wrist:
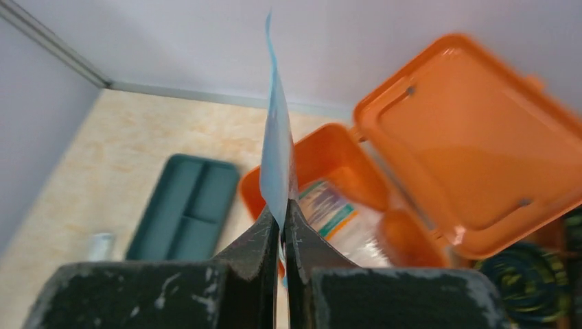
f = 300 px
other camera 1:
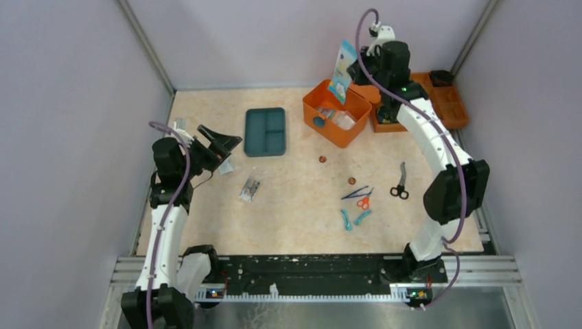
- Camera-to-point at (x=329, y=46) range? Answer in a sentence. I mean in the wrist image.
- It's 40.5 centimetres away.
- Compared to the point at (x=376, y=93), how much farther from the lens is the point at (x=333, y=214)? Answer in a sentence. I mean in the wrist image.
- It's 5.9 centimetres deeper.
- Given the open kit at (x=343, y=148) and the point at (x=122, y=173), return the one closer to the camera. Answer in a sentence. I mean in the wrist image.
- The open kit at (x=343, y=148) is in front.
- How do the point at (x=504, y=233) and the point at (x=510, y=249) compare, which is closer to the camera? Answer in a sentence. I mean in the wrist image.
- Pretty sure it's the point at (x=504, y=233).
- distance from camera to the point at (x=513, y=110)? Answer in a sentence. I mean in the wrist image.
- The point at (x=513, y=110) sits about 30.5 centimetres away.
